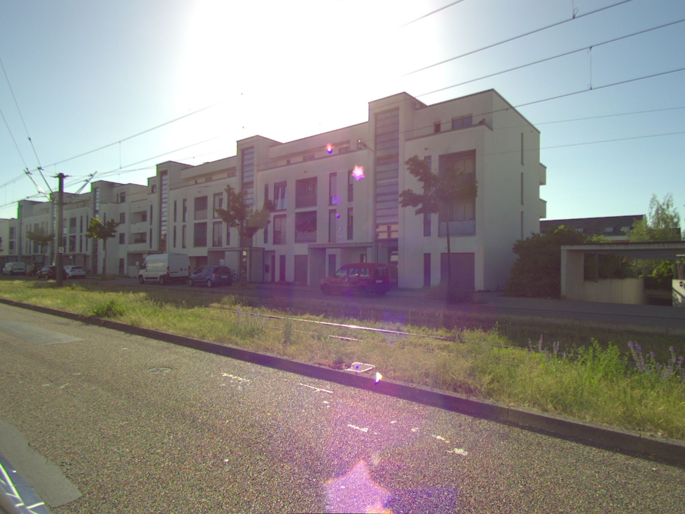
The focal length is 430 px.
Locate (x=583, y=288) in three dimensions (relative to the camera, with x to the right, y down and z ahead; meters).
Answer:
(12.45, 1.57, 22.14)

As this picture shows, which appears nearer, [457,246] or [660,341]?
[660,341]

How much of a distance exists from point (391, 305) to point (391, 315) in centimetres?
346

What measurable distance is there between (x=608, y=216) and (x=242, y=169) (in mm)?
57164

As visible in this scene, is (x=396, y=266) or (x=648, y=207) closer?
(x=396, y=266)

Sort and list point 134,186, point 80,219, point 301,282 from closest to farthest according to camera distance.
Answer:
point 301,282 < point 134,186 < point 80,219

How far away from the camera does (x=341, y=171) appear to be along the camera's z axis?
107 ft

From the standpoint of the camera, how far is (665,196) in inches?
1986

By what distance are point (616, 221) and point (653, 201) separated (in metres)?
16.1

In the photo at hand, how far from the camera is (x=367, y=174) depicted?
31.1 m

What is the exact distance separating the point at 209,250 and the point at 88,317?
28.0 m

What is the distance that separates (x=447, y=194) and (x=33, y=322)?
15.6 m

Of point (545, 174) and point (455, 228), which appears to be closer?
point (455, 228)

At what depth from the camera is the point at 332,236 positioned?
33.3 metres

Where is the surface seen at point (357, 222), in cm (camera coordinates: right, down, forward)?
(109, -246, 3158)

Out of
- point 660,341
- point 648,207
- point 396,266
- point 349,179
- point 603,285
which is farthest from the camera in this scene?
point 648,207

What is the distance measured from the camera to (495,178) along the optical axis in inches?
1064

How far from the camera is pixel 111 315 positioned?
10.6 metres

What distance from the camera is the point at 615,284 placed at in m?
27.5

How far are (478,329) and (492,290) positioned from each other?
17.5 meters

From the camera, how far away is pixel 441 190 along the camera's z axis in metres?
19.0

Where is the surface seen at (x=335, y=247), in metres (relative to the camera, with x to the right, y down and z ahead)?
(-0.48, -0.60, 28.63)

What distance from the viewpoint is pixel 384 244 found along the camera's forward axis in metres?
27.2
